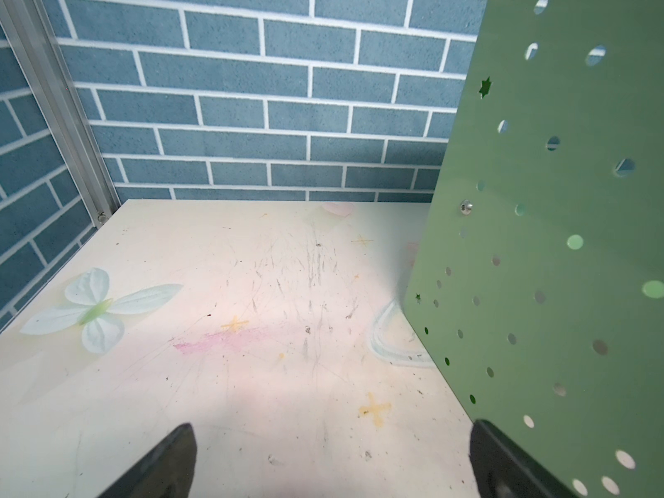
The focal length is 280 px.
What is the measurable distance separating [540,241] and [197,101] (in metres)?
0.434

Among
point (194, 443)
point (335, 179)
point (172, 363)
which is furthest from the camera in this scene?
point (335, 179)

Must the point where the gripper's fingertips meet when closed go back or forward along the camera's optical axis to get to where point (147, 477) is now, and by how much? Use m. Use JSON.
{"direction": "back", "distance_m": 0.024}

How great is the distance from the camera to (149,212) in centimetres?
40.0

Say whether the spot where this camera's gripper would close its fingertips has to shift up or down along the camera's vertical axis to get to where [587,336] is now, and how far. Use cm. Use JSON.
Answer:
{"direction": "up", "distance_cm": 2.2}

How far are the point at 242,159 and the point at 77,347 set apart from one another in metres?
0.314

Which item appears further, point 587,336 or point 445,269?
point 445,269

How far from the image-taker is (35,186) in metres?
0.345

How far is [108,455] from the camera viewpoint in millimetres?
162

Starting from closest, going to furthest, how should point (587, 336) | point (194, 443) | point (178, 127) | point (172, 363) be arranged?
point (194, 443)
point (587, 336)
point (172, 363)
point (178, 127)

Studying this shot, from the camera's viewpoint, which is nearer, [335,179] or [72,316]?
[72,316]

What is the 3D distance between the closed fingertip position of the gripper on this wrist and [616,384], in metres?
0.118

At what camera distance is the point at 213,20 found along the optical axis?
36.2cm

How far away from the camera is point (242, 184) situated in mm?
471

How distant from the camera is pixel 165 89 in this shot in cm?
39.2

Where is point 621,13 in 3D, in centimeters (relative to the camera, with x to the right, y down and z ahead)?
(10.5, -8.0, 11.0)

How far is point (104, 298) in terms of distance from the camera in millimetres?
268

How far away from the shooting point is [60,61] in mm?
362

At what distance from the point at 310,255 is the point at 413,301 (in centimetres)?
14.1

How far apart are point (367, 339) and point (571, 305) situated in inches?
5.95

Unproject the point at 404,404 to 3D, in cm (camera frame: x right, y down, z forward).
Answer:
(5.4, 10.7, 19.9)

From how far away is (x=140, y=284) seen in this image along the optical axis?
0.943 feet

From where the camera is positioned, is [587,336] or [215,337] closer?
[587,336]

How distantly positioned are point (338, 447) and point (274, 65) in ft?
1.379

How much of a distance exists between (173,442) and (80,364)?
7.92 inches

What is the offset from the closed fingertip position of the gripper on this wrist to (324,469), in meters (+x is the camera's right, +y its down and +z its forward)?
(-0.003, 0.068, 0.073)

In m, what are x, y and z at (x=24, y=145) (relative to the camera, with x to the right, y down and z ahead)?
(-0.357, -0.113, 0.335)
